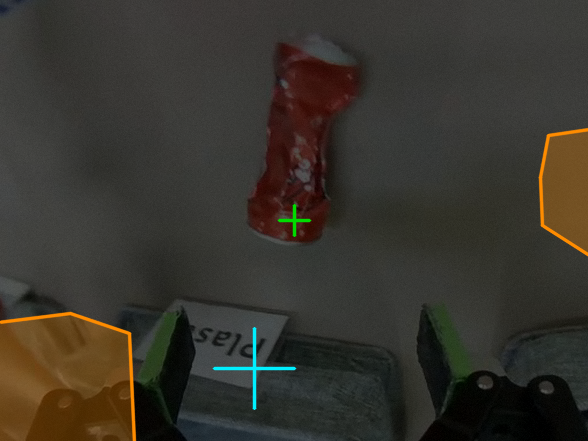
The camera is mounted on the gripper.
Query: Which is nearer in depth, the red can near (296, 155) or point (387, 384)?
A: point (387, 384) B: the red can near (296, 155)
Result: B
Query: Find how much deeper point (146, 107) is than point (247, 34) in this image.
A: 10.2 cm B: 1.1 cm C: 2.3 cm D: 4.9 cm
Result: D
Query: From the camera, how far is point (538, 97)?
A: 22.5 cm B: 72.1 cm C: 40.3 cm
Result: A
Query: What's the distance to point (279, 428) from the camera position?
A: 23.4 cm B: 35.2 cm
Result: A
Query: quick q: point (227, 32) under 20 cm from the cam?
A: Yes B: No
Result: B
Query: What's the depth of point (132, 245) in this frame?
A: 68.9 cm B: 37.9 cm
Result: B
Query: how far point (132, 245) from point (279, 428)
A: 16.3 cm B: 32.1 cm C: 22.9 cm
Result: C
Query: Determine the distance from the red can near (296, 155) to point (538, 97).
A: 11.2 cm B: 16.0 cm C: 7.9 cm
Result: B
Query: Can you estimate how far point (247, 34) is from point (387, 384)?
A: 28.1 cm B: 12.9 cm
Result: A
